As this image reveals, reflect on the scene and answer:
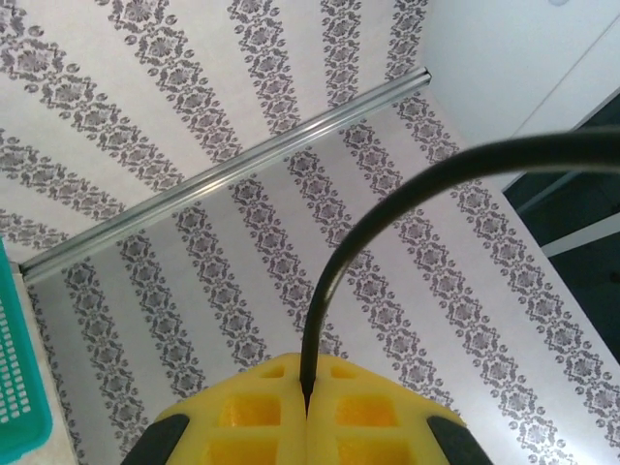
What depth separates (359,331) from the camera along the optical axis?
2.396ft

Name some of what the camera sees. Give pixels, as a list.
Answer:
- black cable (334, 262)

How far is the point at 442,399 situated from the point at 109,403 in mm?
636

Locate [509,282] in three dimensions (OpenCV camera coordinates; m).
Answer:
(0.391, 0.089, 0.721)

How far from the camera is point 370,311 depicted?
73.7 centimetres

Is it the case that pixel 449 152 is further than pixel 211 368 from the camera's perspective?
Yes

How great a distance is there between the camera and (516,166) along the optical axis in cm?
4.7

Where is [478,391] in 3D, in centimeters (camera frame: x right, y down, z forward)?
(31.7, 28.3, 68.6)

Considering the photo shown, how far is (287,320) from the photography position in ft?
2.458

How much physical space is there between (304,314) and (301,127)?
38.8 centimetres

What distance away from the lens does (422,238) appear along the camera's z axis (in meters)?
0.758

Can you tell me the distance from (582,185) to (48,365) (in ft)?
10.689

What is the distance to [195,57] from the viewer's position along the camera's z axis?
1.757ft

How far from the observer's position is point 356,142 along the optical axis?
81.9 centimetres

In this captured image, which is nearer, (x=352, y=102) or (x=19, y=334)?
(x=19, y=334)

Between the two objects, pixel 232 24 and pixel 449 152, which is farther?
pixel 449 152

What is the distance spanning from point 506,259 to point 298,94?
1.665 ft

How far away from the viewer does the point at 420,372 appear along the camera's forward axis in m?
0.703
